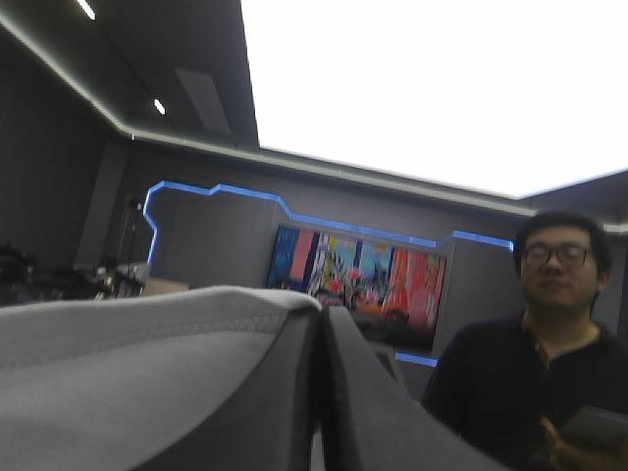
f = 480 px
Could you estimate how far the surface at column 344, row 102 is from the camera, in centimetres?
274.4 cm.

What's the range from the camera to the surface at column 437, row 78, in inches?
91.1 in.

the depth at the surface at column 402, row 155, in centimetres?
346.4 cm.

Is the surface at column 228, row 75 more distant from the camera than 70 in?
Yep.

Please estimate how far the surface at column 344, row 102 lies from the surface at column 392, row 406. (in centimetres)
275.2 cm.

